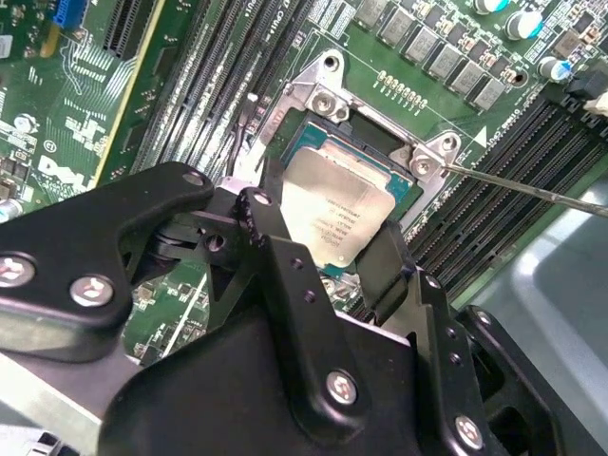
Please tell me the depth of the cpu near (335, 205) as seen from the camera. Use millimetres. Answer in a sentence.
Seen from the camera, the cpu near (335, 205) lies at a depth of 146 mm.
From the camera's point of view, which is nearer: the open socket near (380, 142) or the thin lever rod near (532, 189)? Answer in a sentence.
Of the open socket near (380, 142) and the thin lever rod near (532, 189), the one in front from the camera's view is the thin lever rod.
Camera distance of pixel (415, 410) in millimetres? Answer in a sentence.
The estimated depth of pixel (415, 410) from the camera is 76 mm.
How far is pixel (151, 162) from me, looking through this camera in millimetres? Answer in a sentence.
The camera is separated from pixel (151, 162) by 156 mm.
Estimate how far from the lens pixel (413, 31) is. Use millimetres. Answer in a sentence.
Pixel (413, 31) sits 130 mm from the camera.
